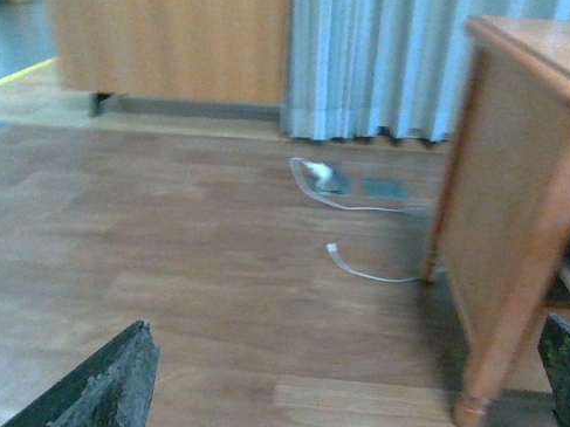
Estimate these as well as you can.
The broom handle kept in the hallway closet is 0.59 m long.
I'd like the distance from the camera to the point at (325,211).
about 1.263 metres
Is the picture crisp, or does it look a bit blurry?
A bit blurry
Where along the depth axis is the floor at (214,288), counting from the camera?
about 0.971 metres
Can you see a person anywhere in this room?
No, nobody is visible.
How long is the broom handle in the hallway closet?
0.59 m
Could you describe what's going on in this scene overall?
This is a low view across a brown wood-look floor in a room, with a wooden piece of furniture on the right and light blue curtains at the back. Pale cords lie loose on the floor, and dark gripper fingertips poke in at the bottom corners.
